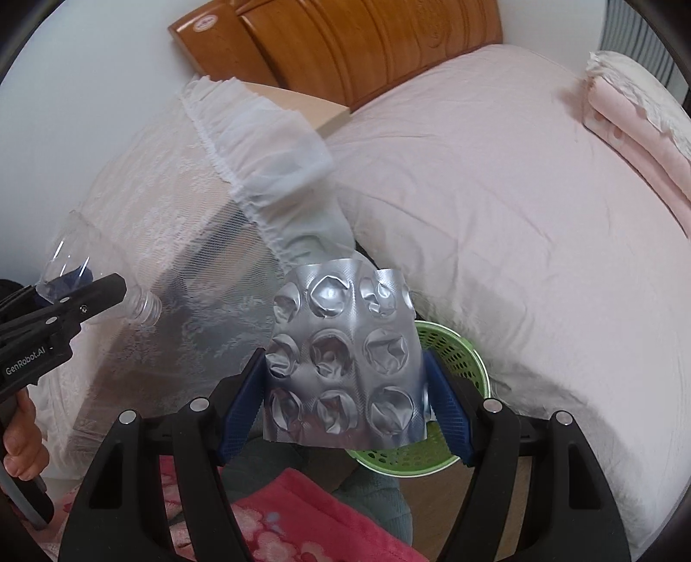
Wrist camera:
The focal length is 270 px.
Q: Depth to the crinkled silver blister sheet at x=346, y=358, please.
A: about 9.6 cm
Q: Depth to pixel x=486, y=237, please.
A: about 47.2 cm
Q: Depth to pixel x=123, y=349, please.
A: about 21.1 cm
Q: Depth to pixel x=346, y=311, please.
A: about 10.3 cm
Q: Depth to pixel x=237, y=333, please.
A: about 35.2 cm
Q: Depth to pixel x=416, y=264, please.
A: about 50.8 cm
